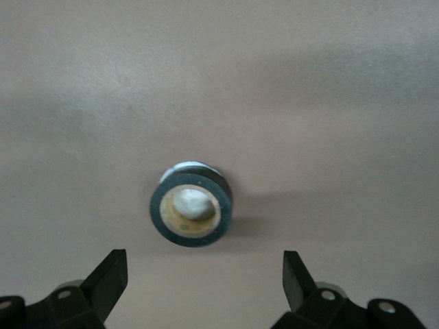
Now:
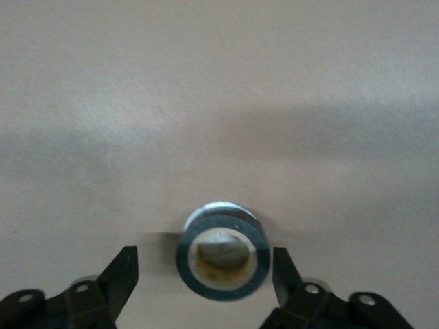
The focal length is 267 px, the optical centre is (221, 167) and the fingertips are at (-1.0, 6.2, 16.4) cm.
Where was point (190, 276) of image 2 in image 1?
[163, 227]
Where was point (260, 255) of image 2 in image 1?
[223, 207]
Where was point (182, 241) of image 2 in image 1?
[154, 197]
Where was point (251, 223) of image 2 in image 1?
[213, 180]
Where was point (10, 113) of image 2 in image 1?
out of view
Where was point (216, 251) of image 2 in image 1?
[188, 205]
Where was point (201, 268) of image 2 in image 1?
[174, 220]
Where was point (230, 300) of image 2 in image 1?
[199, 246]
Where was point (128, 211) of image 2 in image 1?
[108, 173]
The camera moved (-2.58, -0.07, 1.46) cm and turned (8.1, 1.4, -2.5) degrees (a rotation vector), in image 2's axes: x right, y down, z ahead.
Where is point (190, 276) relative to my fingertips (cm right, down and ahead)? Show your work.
Match in image 1: (163, 227)
Lens distortion: small
Corrected for the turn = (163, 227) rotated by (-8.1, -1.4, 2.5) degrees = (150, 266)
Parallax in x = 150 − 190 = -40 px
Pixels from centre = 150 − 221 = -71 px
Depth = (focal length × move right − pixels from centre × move ahead) ÷ parallax = (267 × (-2.58) − (-71) × 1.46) ÷ (-40) = (-688.86 − (-103.66)) ÷ (-40) = -585.2 ÷ (-40) = 14.6 cm
Right of the camera = (x − centre x) × depth ÷ focal length = (190 − 221) × 14.6 ÷ 267 = -1.7 cm
Down from the camera = (y − centre y) × depth ÷ focal length = (276 − 167) × 14.6 ÷ 267 = 6.0 cm
From the fingertips = (right, down, depth) − fingertips = (-1.7, 6.0, 14.6) − (-1.0, 6.2, 16.4) = (-0.7, -0.2, -1.8) cm
Between the fingers? yes
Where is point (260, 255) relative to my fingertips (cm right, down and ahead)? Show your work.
Match in image 1: (223, 207)
Lens distortion: small
Corrected for the turn = (223, 207) rotated by (-8.1, -1.4, 2.5) degrees = (214, 247)
Parallax in x = 214 − 260 = -46 px
Pixels from centre = 214 − 221 = -7 px
Depth = (focal length × move right − pixels from centre × move ahead) ÷ parallax = (267 × (-2.58) − (-7) × 1.46) ÷ (-46) = (-688.86 − (-10.22)) ÷ (-46) = -678.64 ÷ (-46) = 14.8 cm
Right of the camera = (x − centre x) × depth ÷ focal length = (260 − 221) × 14.8 ÷ 267 = 2.2 cm
Down from the camera = (y − centre y) × depth ÷ focal length = (255 − 167) × 14.8 ÷ 267 = 4.9 cm
From the fingertips = (right, down, depth) − fingertips = (2.2, 4.9, 14.8) − (-1.0, 6.2, 16.4) = (3.2, -1.3, -1.6) cm
Between the fingers? maybe
